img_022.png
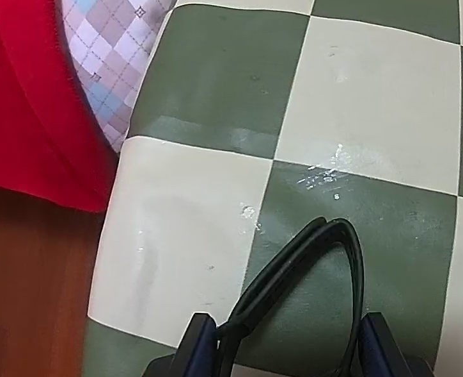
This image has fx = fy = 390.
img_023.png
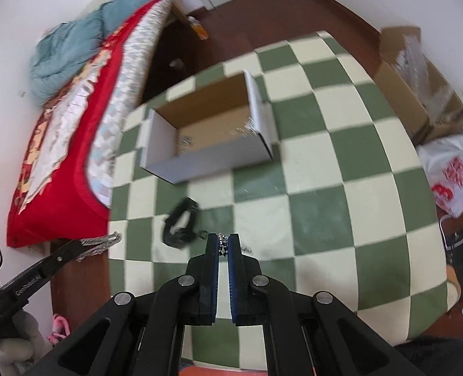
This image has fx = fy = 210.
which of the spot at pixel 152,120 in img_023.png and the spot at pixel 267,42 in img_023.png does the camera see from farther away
the spot at pixel 267,42 in img_023.png
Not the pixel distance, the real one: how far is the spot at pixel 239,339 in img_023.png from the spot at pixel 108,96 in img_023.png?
741 mm
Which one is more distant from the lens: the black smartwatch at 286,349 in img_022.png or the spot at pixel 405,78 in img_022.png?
the spot at pixel 405,78 in img_022.png
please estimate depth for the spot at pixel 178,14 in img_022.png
190 mm
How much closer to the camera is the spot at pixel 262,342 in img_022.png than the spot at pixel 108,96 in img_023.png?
423 mm
